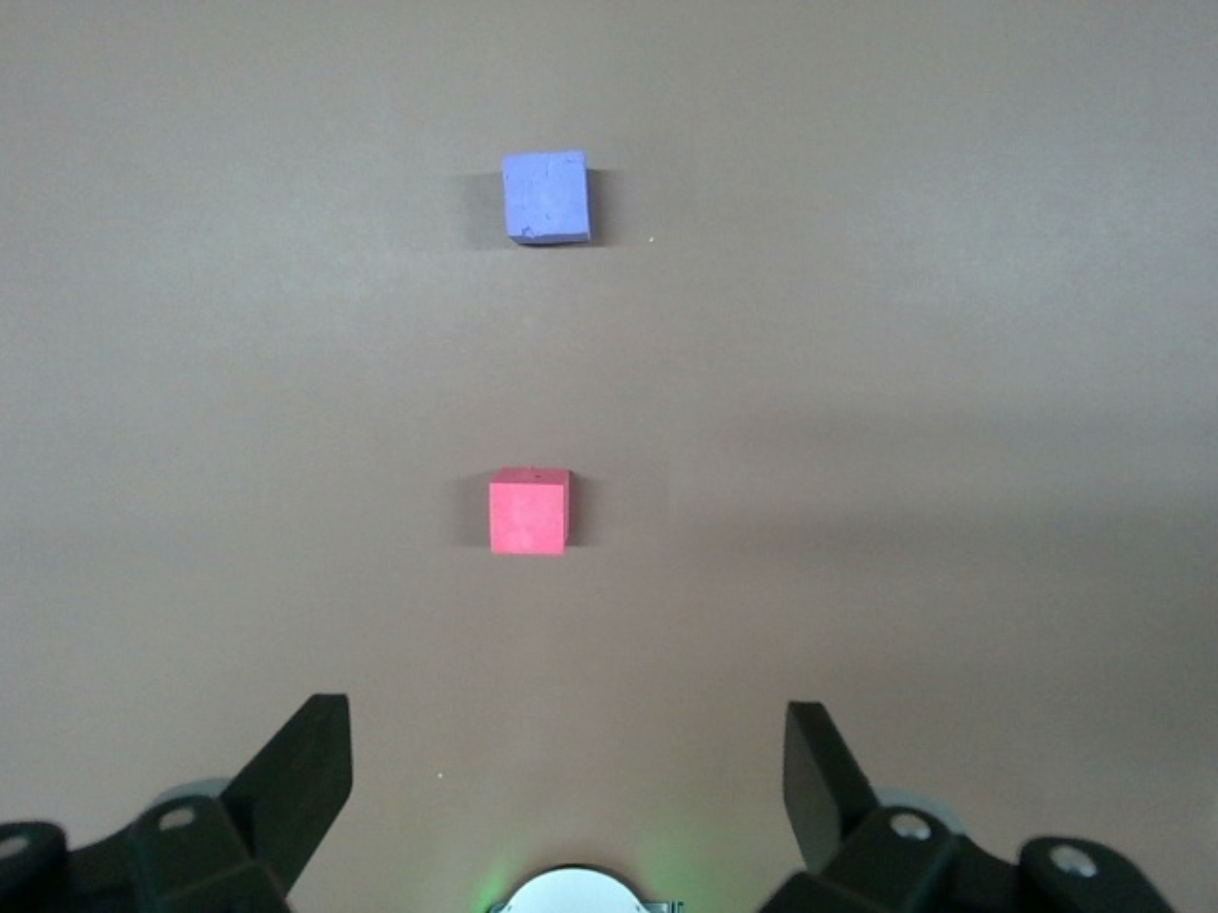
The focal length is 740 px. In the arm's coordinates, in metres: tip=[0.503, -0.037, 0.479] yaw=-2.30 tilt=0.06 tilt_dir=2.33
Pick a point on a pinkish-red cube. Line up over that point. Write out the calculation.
Pinkish-red cube: at (530, 499)
Spot straight below the gripper: (606, 452)
Gap right in the image ≈ -0.060 m
Gap up in the image ≈ -0.028 m
Image right, in the arm's axes = (cos(yaw), sin(yaw)) = (cos(-2.30), sin(-2.30)) = (-0.666, -0.746)
Image up, in the arm's axes = (-sin(yaw), cos(yaw)) = (0.746, -0.666)
Move = gap right * image right + gap up * image up = -0.060 * (-0.666, -0.746) + (-0.028) * (0.746, -0.666) = (0.019, 0.063) m
New position = tip + move = (0.503, -0.037) + (0.019, 0.063) = (0.522, 0.026) m
Length of the move = sqrt(0.019^2 + 0.063^2) = 0.066 m
Lined up already (within 0.02 m)? 0.066 >= 0.02, so no
